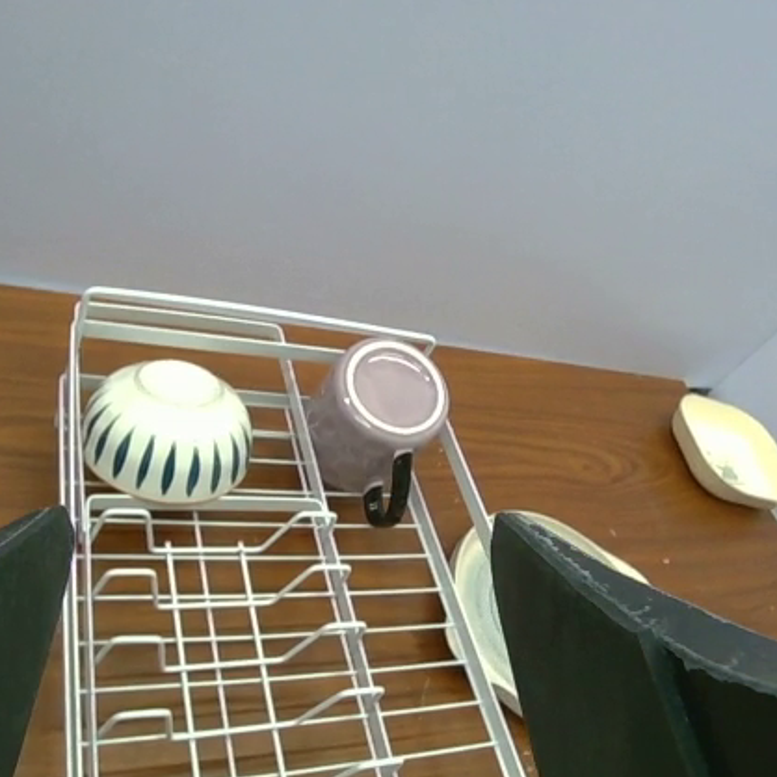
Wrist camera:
I need to know whether the cup is too wide for fingers that open to 100 millimetres. Is it? True or false?
False.
Imagine someone sliding the white bowl @ 168,432 over to the black handle. Right or left, in the image?
Right.
What displacement of the white bowl @ 168,432, in camera-frame left/right, up/down and forward/back, would make it coincide with the cup @ 378,409? (Unit: millimetres)
Right 128 millimetres; up 13 millimetres; forward 46 millimetres.
